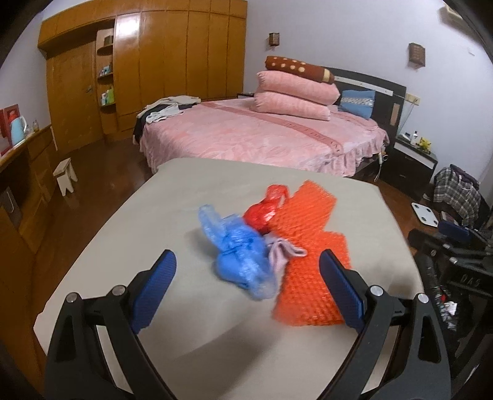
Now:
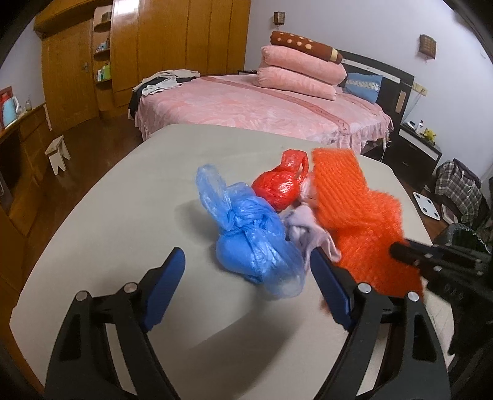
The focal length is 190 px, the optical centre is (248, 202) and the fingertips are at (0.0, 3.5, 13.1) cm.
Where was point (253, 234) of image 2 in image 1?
[241, 253]
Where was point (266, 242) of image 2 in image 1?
[250, 259]
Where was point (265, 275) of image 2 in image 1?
[250, 281]
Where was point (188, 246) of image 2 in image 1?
[195, 261]
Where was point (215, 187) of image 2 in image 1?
[213, 220]
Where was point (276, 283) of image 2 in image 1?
[259, 288]
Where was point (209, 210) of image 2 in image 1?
[209, 237]
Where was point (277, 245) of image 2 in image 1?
[259, 260]
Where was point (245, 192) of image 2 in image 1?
[236, 222]
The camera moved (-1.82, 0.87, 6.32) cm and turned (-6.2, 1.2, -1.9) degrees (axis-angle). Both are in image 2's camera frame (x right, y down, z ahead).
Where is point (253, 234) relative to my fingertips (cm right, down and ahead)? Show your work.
Match in image 1: (241, 253)
Lens distortion: small
With the camera's turn undone = (241, 253) rotated by (6.2, -1.2, 1.9) degrees = (236, 231)
Shift in x = 236 − 253 = -17 px
Pixels from centre = 236 − 248 = -12 px
Depth = (focal length × move right − pixels from centre × move ahead) / shift = (190 × (-1.82) − (-12) × 6.32) / (-17) = (-345.8 − (-75.84)) / (-17) = -269.96 / (-17) = 15.9 cm
Right of the camera = (x − centre x) × depth / focal length = (253 − 248) × 15.9 / 190 = 0.4 cm
Down from the camera = (y − centre y) × depth / focal length = (234 − 202) × 15.9 / 190 = 2.7 cm
Offset = (right, down, depth) − fingertips = (0.4, 2.7, 15.9) − (0.0, 3.5, 13.1) = (0.4, -0.8, 2.8) cm
Between the fingers? no
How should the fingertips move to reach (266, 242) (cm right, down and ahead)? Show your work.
Match in image 1: (250, 259)
Lens distortion: small
With the camera's turn undone = (250, 259) rotated by (6.2, -1.2, 1.9) degrees = (245, 237)
Shift in x = 245 − 266 = -21 px
Pixels from centre = 245 − 248 = -3 px
Depth = (focal length × move right − pixels from centre × move ahead) / shift = (190 × (-1.82) − (-3) × 6.32) / (-21) = (-345.8 − (-18.96)) / (-21) = -326.84 / (-21) = 15.6 cm
Right of the camera = (x − centre x) × depth / focal length = (266 − 248) × 15.6 / 190 = 1.5 cm
Down from the camera = (y − centre y) × depth / focal length = (242 − 202) × 15.6 / 190 = 3.3 cm
Offset = (right, down, depth) − fingertips = (1.5, 3.3, 15.6) − (0.0, 3.5, 13.1) = (1.5, -0.2, 2.5) cm
Between the fingers? no
